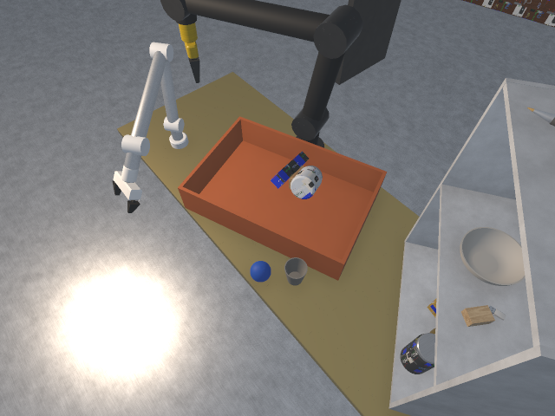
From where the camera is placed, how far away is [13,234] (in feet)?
6.462

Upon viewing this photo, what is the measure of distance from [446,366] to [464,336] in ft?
0.249

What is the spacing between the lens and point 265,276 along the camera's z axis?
3.557 feet

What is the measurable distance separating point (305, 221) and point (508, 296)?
2.125ft

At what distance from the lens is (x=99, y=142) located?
237.0 cm

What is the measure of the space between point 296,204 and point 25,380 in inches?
56.35

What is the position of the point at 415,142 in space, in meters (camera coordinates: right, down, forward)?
(0.932, -0.441, 2.380)

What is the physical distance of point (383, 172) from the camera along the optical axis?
122.7 cm

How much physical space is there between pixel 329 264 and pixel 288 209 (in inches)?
11.40

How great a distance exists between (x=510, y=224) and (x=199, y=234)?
149.9 cm

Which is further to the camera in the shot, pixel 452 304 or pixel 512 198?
pixel 512 198

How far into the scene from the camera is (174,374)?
157.0cm

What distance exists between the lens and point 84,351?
162.4 centimetres

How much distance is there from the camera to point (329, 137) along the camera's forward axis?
2405mm

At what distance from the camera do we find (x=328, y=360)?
997 millimetres

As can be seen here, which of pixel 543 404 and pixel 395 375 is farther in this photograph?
pixel 395 375

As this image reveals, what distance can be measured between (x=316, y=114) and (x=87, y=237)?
1479mm

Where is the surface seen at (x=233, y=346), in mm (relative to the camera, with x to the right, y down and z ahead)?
(-203, 642, 1639)

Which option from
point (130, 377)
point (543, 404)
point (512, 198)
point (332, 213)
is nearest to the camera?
point (543, 404)

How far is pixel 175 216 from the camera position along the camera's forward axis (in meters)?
2.042

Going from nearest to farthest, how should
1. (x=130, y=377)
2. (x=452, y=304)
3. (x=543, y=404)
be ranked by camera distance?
(x=543, y=404), (x=452, y=304), (x=130, y=377)

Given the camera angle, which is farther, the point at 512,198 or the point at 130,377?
the point at 130,377

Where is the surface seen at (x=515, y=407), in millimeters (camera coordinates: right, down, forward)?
(399, 335, 592)
